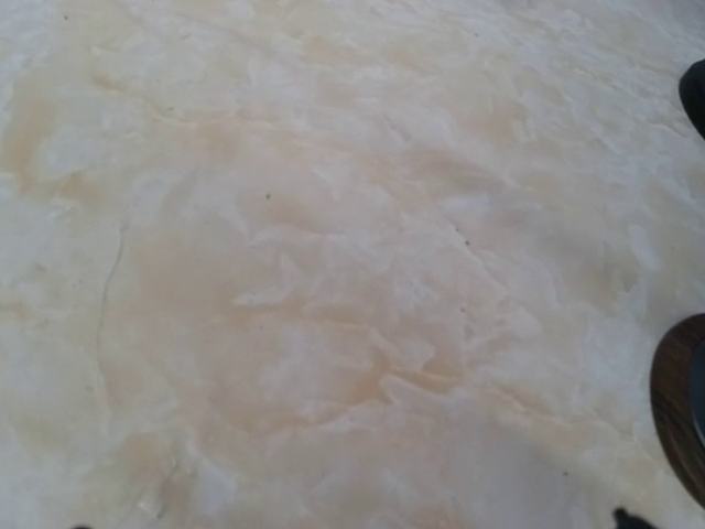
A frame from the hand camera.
Looking through the camera, the surface at (79, 454) is about fifteen centimetres away.
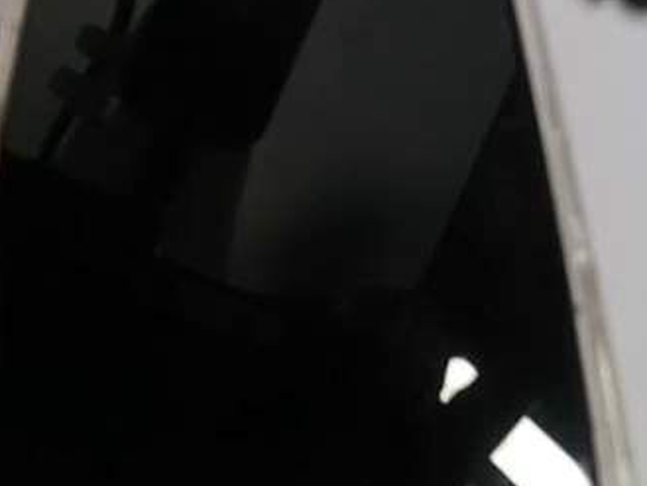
Looking through the camera, the surface at (490, 465) is about ten centimetres away.
